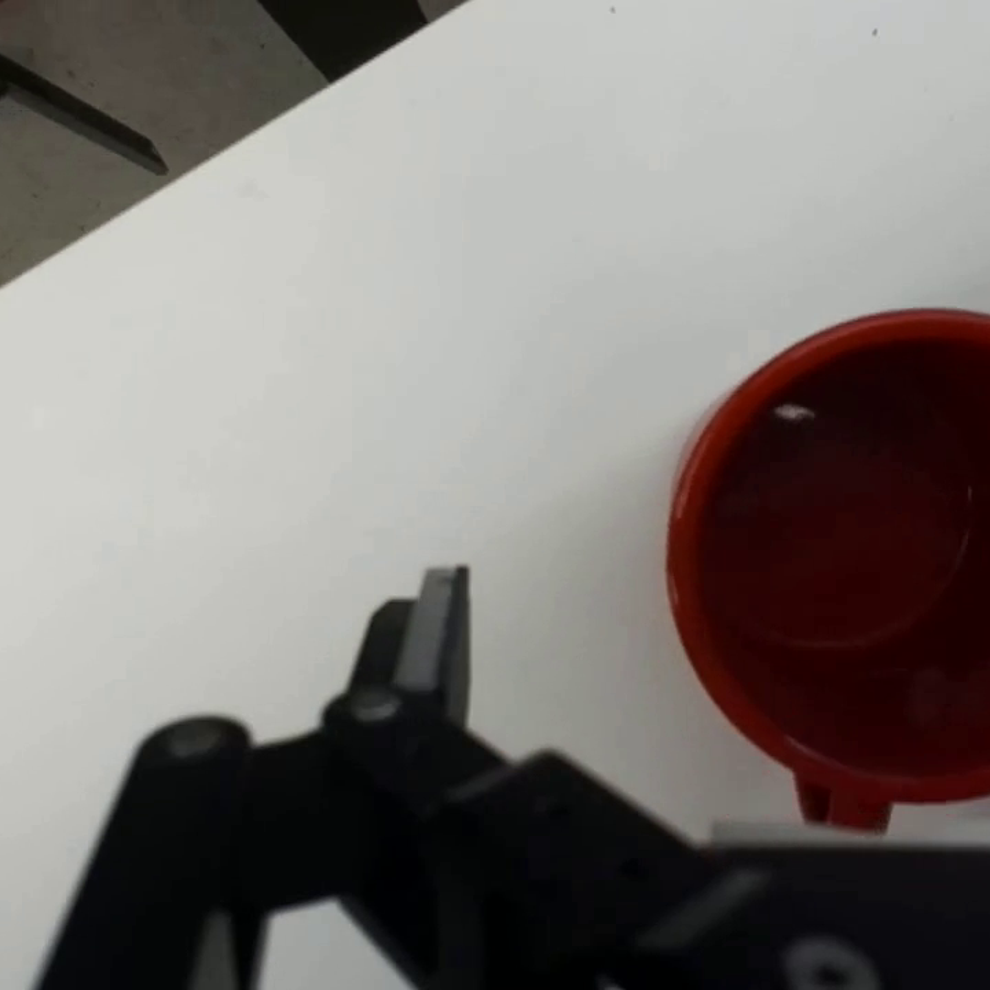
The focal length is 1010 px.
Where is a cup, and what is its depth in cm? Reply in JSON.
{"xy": [926, 465], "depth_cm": 26.1}
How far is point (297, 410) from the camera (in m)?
0.278
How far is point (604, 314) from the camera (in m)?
0.269
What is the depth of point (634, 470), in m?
0.271
